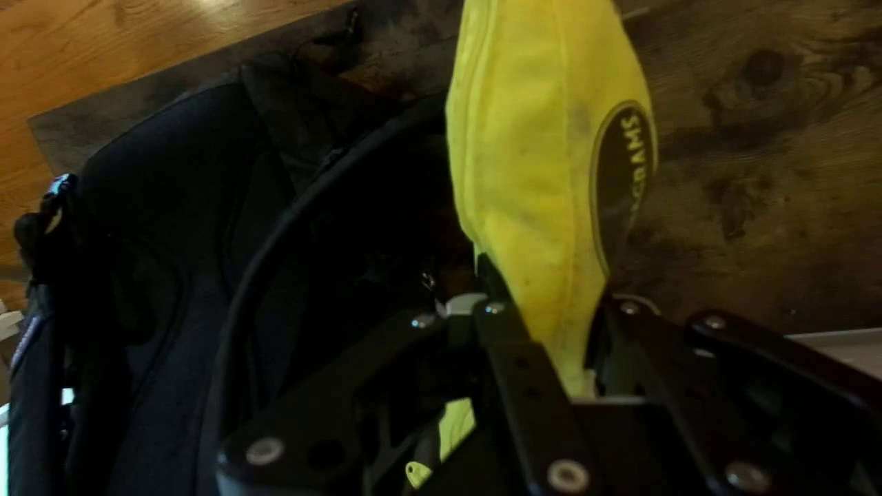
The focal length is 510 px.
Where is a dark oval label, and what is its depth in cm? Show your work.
Position in the image: (623, 166)
Edges: (605, 272), (634, 101)
Apparent size = sqrt((634 - 605)**2 + (272 - 101)**2) = 173 px
Physical size ~ 4.4 cm
Distance = focal length * physical size / apparent size = 510 * 4.4 / 173 = 13.0 cm
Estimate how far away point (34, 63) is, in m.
0.537
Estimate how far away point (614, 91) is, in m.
0.126
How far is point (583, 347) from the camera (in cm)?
13.9
